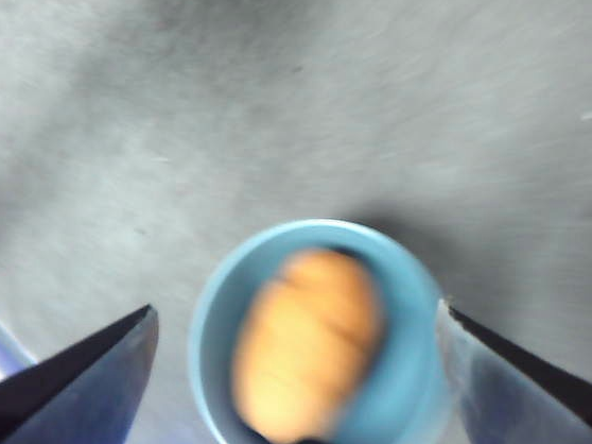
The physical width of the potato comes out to 6.9 centimetres.
